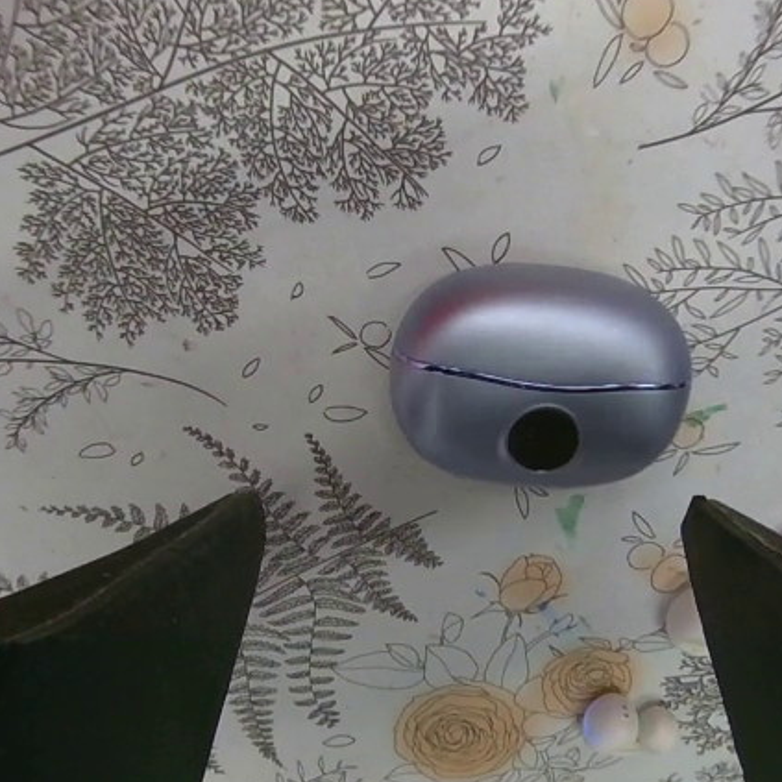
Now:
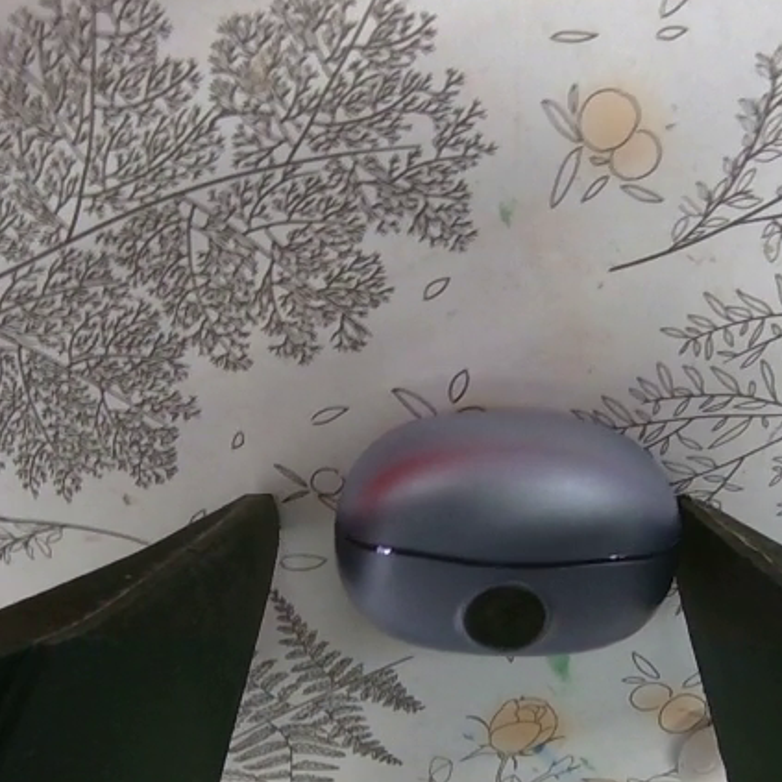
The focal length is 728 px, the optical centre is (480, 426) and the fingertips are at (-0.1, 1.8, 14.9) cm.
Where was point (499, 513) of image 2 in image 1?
[542, 343]
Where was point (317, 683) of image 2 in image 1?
[345, 536]
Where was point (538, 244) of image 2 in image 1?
[580, 120]
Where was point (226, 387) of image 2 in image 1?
[292, 238]
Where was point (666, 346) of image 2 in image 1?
[681, 221]
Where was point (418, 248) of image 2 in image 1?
[476, 116]
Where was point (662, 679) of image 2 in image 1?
[657, 539]
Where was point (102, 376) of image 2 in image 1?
[177, 221]
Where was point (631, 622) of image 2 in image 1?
[646, 453]
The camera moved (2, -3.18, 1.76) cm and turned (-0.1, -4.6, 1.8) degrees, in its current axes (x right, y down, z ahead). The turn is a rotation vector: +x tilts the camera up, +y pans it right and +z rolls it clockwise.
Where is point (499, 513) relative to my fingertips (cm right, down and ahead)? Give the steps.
Same point in image 1: (542, 343)
Lens distortion: small
With the camera's turn undone = (542, 343) rotated by (0.1, 4.6, -1.8) degrees = (599, 338)
Disparity in y = 338 − 513 = -175 px
Pixels from centre = 338 − 426 = -88 px
Depth = (focal length × move down − pixels from centre × move ahead) / disparity = (728 × (-3.18) − (-88) × 1.76) / (-175) = (-2315.04 − (-154.88)) / (-175) = -2160.16 / (-175) = 12.3 cm
Right of the camera = (x − centre x) × depth / focal length = (499 − 480) × 12.3 / 728 = 0.3 cm
Down from the camera = (y − centre y) × depth / focal length = (513 − 426) × 12.3 / 728 = 1.5 cm
From the fingertips = (right, down, depth) − fingertips = (0.3, 1.5, 12.3) − (-0.1, 1.8, 14.9) = (0.4, -0.3, -2.6) cm
If I closed now, would that point be between the fingertips? no
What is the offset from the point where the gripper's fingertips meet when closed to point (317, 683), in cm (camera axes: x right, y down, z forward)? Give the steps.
Same point in image 1: (345, 536)
Lens distortion: small
With the camera's turn undone = (345, 536) rotated by (0.1, 4.6, -1.8) degrees = (408, 537)
Disparity in y = 537 − 683 = -146 px
Pixels from centre = 537 − 426 = 111 px
Depth = (focal length × move down − pixels from centre × move ahead) / disparity = (728 × (-3.18) − 111 × 1.76) / (-146) = (-2315.04 − 195.36) / (-146) = -2510.4 / (-146) = 17.2 cm
Right of the camera = (x − centre x) × depth / focal length = (317 − 480) × 17.2 / 728 = -3.9 cm
Down from the camera = (y − centre y) × depth / focal length = (683 − 426) × 17.2 / 728 = 6.1 cm
From the fingertips = (right, down, depth) − fingertips = (-3.9, 6.1, 17.2) − (-0.1, 1.8, 14.9) = (-3.8, 4.3, 2.3) cm
If I closed now, would that point be between the fingertips? no
